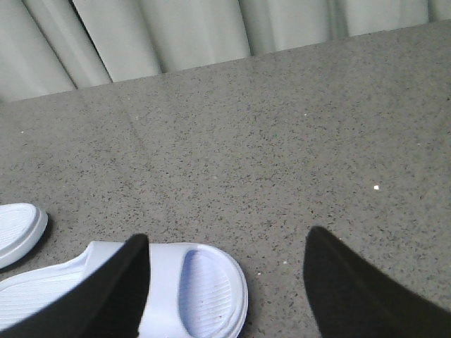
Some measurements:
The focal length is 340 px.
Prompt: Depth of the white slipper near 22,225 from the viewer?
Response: 369mm

